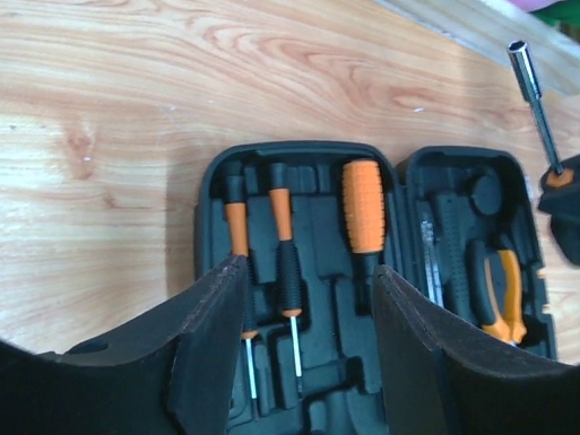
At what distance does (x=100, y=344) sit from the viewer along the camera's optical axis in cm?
7.7

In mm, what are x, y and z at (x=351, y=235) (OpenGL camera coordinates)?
(41, -12, -298)

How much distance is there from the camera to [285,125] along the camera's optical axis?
31.0cm

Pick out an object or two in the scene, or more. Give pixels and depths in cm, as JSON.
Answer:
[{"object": "thick orange handle", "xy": [364, 206], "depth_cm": 29.3}]

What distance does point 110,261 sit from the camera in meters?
0.25

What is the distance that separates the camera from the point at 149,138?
0.27 metres

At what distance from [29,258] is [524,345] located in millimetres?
369

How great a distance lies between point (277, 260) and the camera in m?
0.27

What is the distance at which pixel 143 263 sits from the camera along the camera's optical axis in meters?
0.26

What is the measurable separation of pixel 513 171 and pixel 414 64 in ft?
0.42

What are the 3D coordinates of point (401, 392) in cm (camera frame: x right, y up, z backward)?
(2.5, -3.9, -9.7)

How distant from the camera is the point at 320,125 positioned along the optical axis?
324 mm

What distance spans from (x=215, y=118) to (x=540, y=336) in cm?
32.2

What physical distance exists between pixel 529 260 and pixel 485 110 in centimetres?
14.8

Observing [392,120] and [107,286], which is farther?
[392,120]

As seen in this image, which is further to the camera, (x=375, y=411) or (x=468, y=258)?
(x=468, y=258)

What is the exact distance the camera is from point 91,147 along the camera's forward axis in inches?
9.89

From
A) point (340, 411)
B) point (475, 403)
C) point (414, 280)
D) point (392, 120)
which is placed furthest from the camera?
point (392, 120)
